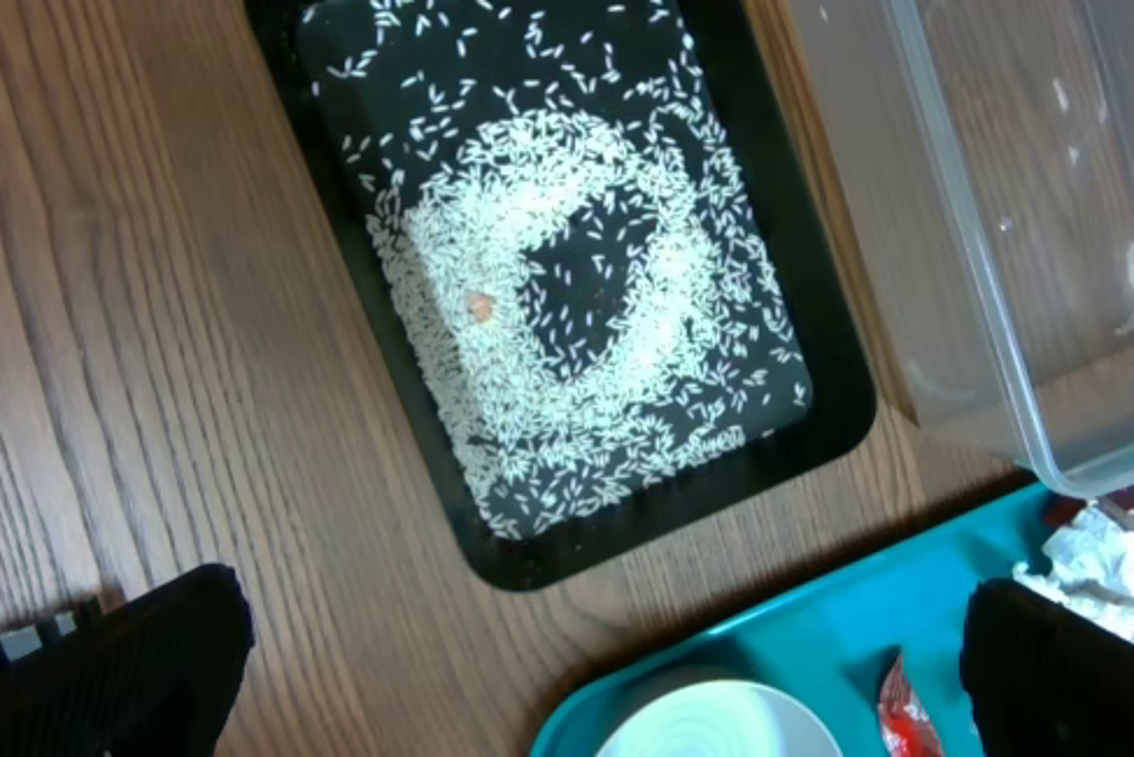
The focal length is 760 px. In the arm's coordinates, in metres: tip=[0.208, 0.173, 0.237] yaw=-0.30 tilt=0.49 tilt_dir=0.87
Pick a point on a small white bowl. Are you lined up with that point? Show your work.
Small white bowl: at (723, 718)
Going straight down, the gripper lands at: (492, 413)
Gap right in the picture ≈ 0.108 m
Gap up in the picture ≈ -0.146 m
Picture right, in the arm's axes = (cos(yaw), sin(yaw)) = (cos(-0.30), sin(-0.30)) = (0.955, -0.296)
Picture up, in the arm's axes = (-sin(yaw), cos(yaw)) = (0.296, 0.955)
Move = gap right × picture right + gap up × picture up = 0.108 × (0.955, -0.296) + (-0.146) × (0.296, 0.955) = (0.060, -0.171) m
Target = tip + move = (0.208, 0.173) + (0.060, -0.171) = (0.268, 0.002) m
Distance to move = √(0.060² + (-0.171)²) = 0.181 m
Lined up (within 0.02 m)? 0.181 ≥ 0.02, so no
